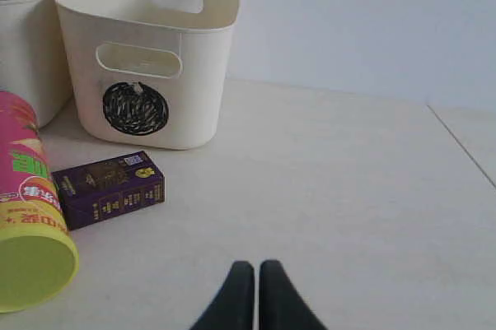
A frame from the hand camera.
In the tool frame, the up-or-down offset from the tool line to the circle bin at (147, 59) is 0.04 m up.
Only counting the approach direction, the dark purple carton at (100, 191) is forward of the fingertip plane by 0.22 m.
Along the gripper's pointing direction, the circle bin at (147, 59) lies ahead of the fingertips by 0.34 m.
Compared with the fingertips, the circle bin at (147, 59) sits off to the side by 0.12 m to the left.
